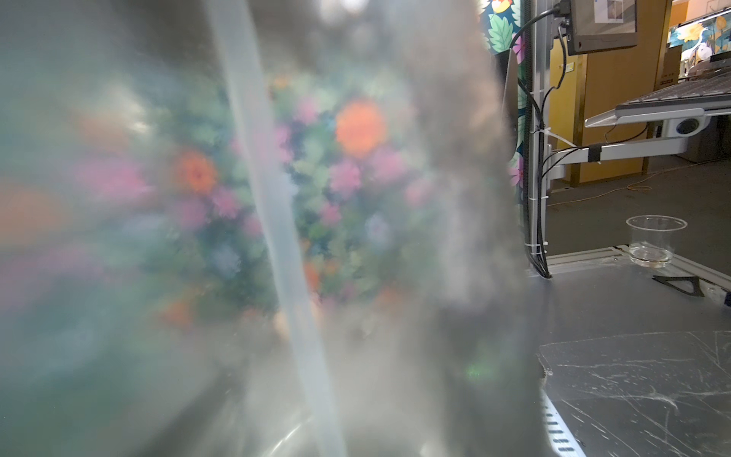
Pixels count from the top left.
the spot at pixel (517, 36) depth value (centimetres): 54.9
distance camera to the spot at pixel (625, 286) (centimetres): 60.1
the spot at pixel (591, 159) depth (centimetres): 58.7
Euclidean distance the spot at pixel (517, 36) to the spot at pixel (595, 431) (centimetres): 68.3
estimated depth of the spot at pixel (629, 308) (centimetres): 53.8
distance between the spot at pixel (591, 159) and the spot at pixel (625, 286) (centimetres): 29.4
